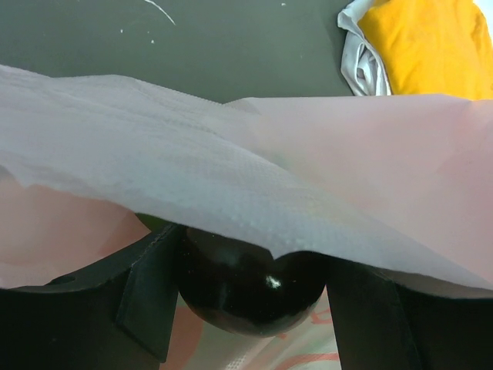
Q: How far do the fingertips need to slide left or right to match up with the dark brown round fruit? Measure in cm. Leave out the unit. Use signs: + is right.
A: -0.1
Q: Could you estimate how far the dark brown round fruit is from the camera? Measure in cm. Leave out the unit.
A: 11.1
